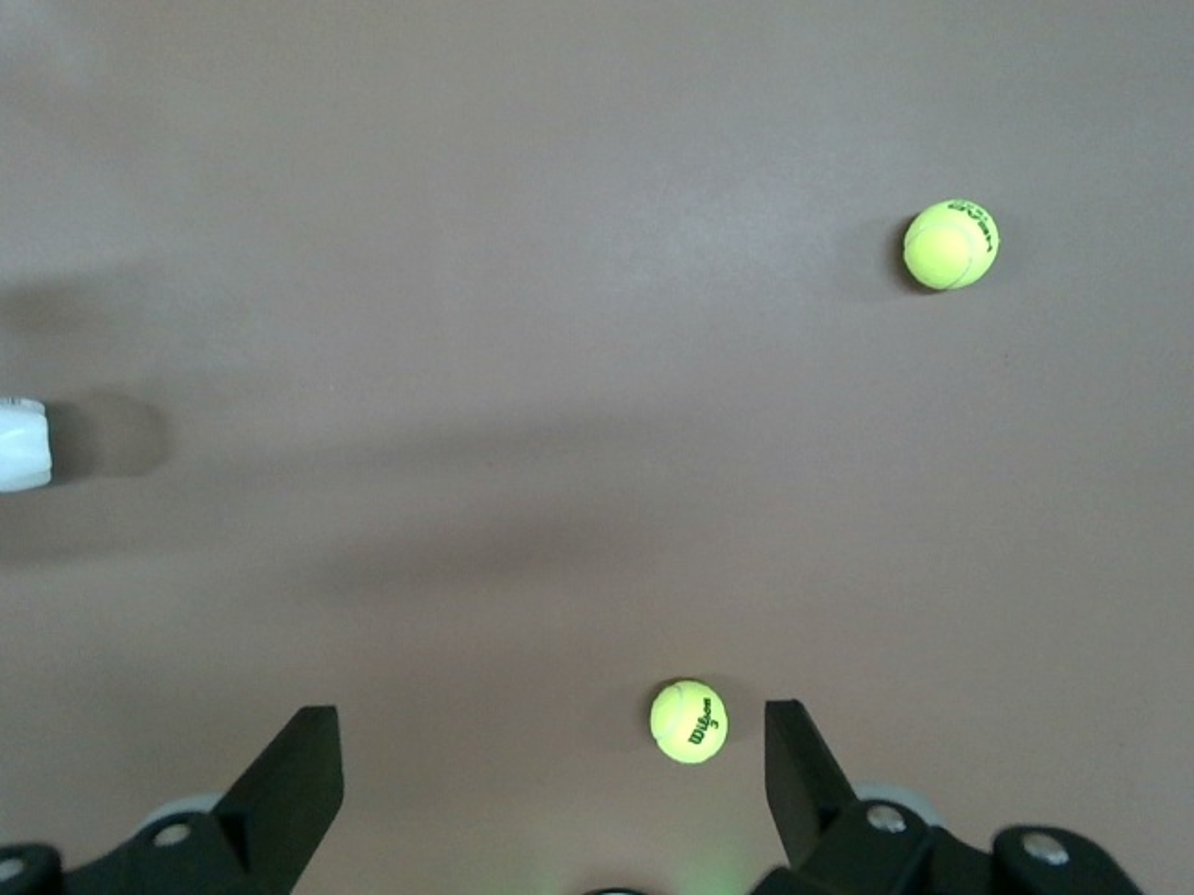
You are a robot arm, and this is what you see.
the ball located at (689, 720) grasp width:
6.9 centimetres
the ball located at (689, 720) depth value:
61.9 centimetres
